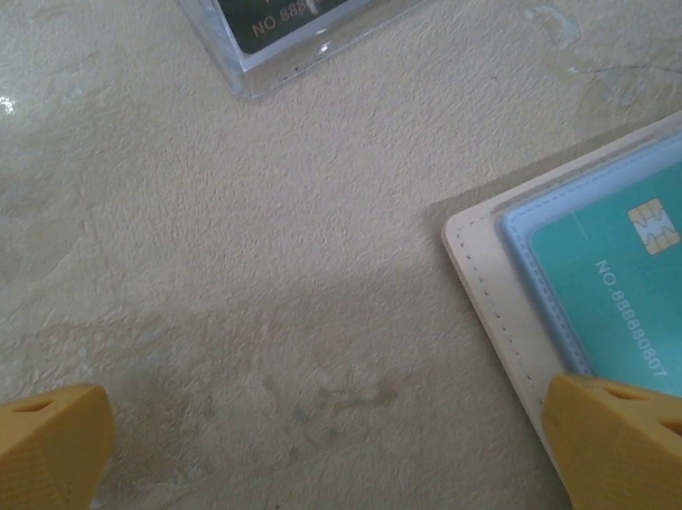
Tell the distance of the fingers tips to the dark VIP card near 264,6.
Around 3 in.
Is the teal credit card near 596,246 sitting left or right of the fingertips?
Right.
Is the card holder near 478,235 left or right of the robot hand?
Right.
up/down in my cam frame to face the teal credit card near 596,246
Up.
How much approach distance remains between the fingertips and the card holder near 478,235?
Around 1 in.
